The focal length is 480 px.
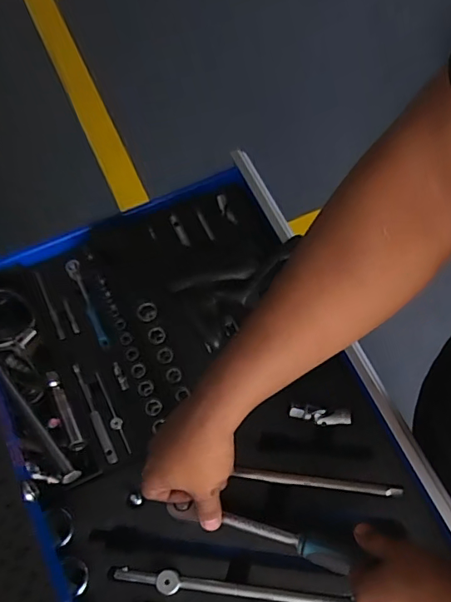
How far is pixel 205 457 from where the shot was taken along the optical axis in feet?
1.274

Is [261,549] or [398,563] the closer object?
[398,563]

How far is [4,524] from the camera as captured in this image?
42.2 centimetres

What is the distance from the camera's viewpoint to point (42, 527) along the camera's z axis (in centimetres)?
48.5

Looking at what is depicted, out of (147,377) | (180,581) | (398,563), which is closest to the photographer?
(398,563)

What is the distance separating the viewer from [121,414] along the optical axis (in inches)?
21.31

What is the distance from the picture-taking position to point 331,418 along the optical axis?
49.5 cm

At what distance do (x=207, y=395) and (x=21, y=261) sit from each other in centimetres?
35.7

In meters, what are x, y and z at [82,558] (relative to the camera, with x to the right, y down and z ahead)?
(-0.140, 0.259, 0.459)

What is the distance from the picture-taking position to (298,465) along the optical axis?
0.475 metres

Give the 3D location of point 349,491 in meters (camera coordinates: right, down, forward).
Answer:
(0.129, 0.202, 0.451)

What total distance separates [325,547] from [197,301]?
30.5 centimetres

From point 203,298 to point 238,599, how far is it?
0.325 m

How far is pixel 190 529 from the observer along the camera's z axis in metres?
0.459

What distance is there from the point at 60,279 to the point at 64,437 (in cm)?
19.8

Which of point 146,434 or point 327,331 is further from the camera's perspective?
point 146,434

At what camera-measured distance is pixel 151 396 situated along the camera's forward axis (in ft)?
1.760

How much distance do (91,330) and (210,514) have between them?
265 millimetres

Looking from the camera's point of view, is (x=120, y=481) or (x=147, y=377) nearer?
(x=120, y=481)

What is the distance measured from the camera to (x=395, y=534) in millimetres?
416

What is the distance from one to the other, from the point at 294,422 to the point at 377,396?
9.6cm

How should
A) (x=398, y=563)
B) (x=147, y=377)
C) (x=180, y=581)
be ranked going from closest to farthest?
(x=398, y=563) → (x=180, y=581) → (x=147, y=377)

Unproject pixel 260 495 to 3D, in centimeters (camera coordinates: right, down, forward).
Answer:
(3.6, 20.7, 46.7)
